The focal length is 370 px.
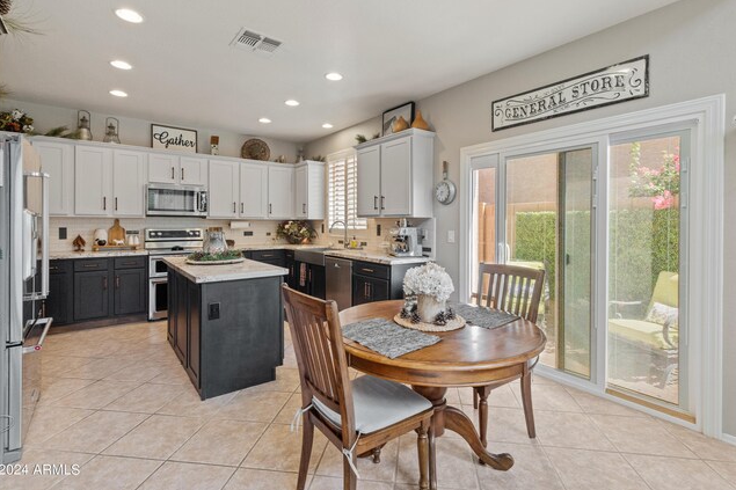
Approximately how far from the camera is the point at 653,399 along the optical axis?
2.58m

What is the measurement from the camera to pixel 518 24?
2.68 meters

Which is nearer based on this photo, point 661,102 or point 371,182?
point 661,102

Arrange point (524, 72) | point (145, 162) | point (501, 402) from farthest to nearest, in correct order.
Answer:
point (145, 162) > point (524, 72) > point (501, 402)

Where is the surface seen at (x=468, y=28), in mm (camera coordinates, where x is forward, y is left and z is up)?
(2732, -749, 1611)

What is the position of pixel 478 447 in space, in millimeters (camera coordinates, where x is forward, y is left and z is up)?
(1918, -574, -1058)

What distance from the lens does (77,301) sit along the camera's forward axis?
4.33 meters

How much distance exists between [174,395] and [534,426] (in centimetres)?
257

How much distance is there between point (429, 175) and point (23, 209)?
337cm

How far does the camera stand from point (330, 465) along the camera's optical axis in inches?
78.1

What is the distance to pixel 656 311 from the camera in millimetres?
2576

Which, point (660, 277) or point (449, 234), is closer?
point (660, 277)

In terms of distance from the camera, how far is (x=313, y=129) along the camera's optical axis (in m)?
5.67

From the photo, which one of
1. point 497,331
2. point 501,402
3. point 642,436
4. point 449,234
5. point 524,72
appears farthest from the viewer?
point 449,234

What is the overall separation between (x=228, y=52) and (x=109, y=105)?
2.50m

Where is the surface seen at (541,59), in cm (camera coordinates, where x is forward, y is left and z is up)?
(312, -147, 157)

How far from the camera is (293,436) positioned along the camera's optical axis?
226cm

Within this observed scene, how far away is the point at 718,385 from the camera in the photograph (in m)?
2.22

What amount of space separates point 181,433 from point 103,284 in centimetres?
312

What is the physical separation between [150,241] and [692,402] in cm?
594

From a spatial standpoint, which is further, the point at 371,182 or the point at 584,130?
the point at 371,182

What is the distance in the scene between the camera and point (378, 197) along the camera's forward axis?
4469 mm

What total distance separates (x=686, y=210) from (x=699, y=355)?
0.92 meters
